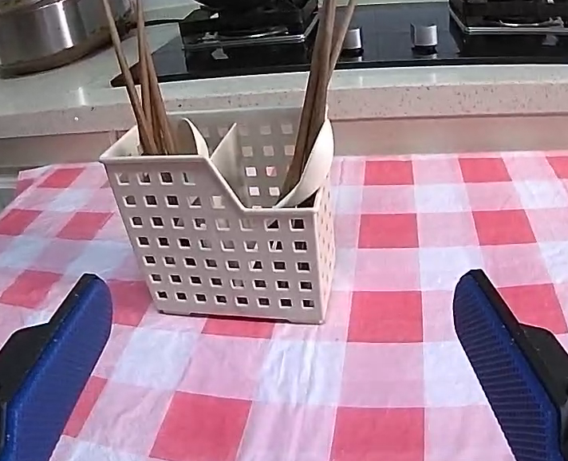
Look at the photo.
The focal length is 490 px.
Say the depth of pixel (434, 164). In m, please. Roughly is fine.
0.57
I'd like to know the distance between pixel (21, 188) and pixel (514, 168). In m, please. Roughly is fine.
0.69
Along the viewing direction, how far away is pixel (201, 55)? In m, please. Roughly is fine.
0.74
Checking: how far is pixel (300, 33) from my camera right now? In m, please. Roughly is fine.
0.74
